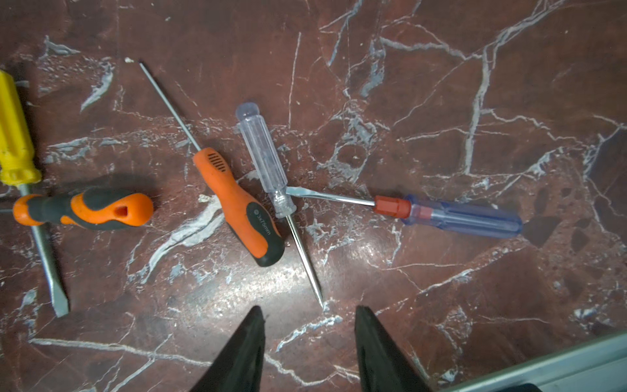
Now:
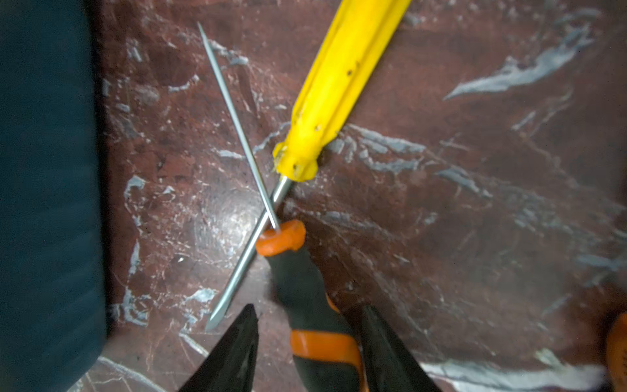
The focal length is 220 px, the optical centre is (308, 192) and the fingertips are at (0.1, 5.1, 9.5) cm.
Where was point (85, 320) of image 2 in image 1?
out of view
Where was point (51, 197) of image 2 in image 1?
out of view
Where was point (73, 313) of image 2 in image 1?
out of view
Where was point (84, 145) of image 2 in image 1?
out of view
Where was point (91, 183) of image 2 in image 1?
out of view
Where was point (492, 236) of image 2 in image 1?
[140, 158]
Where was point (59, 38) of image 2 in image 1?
out of view
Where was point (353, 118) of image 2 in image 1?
[48, 142]
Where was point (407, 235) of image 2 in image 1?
[108, 181]
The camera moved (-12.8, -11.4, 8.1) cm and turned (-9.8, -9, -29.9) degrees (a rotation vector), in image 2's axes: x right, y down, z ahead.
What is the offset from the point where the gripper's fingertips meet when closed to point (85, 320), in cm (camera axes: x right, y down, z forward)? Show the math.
Same point in image 1: out of view, so can't triangulate
Estimated depth ≈ 11.3 cm
Right of the camera ≈ -11.4 cm
Down from the camera ≈ 6.1 cm
From the fingertips = (right, down, depth) - fingertips = (-11.4, 6.1, 11.3) - (0.1, 5.1, 9.5) = (-11.5, 1.0, 1.8) cm
Between the fingers? no
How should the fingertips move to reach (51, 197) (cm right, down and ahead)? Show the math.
Same point in image 1: out of view, so can't triangulate
Estimated depth ≈ 8.8 cm
Right of the camera = (x - centre x) * depth / focal length = (51 - 308) * 8.8 / 220 = -10.3 cm
Down from the camera = (y - centre y) * depth / focal length = (197 - 192) * 8.8 / 220 = 0.2 cm
From the fingertips = (right, down, depth) - fingertips = (-10.3, 0.2, 8.8) - (0.1, 5.1, 9.5) = (-10.4, -4.9, -0.7) cm
Between the fingers? no
